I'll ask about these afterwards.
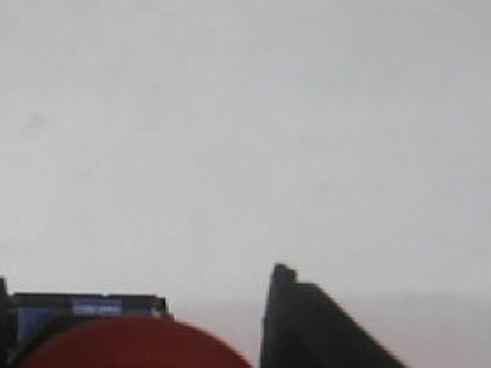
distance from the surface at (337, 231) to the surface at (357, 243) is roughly 0.4 inches
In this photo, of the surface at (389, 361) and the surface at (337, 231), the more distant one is the surface at (337, 231).
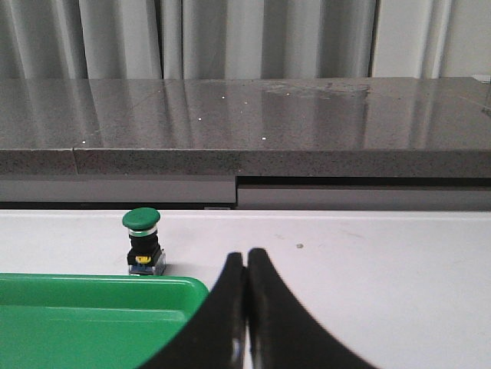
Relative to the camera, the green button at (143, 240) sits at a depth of 15.3 inches.
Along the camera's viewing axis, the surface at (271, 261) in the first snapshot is 12.4 inches out.
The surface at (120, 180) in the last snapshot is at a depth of 21.8 inches.
